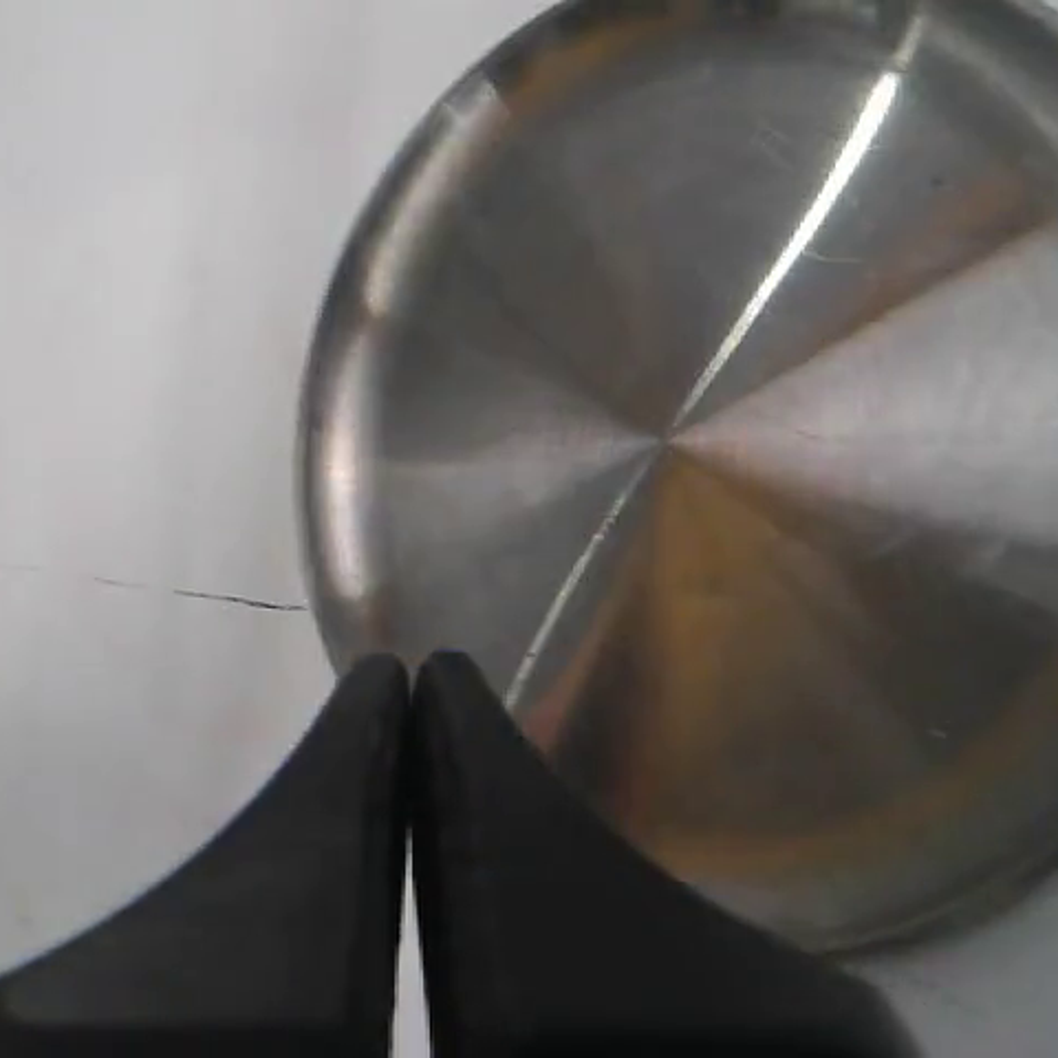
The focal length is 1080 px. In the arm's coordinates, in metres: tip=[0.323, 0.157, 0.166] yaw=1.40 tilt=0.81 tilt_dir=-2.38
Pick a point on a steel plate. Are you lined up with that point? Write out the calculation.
Steel plate: pixel (699, 413)
Spot straight below the gripper: (889, 690)
Gap right in the picture ≈ -0.048 m
Gap up in the picture ≈ 0.073 m
Picture right, in the arm's axes = (cos(yaw), sin(yaw)) = (cos(1.40), sin(1.40)) = (0.170, 0.985)
Picture up, in the arm's axes = (-sin(yaw), cos(yaw)) = (-0.985, 0.170)
Move = gap right × picture right + gap up × picture up = -0.048 × (0.170, 0.985) + 0.073 × (-0.985, 0.170) = (-0.080, -0.035) m
Target = tip + move = (0.323, 0.157) + (-0.080, -0.035) = (0.243, 0.122) m
Distance to move = √((-0.080)² + (-0.035)²) = 0.087 m
Lined up (within 0.02 m)? 0.087 ≥ 0.02, so no
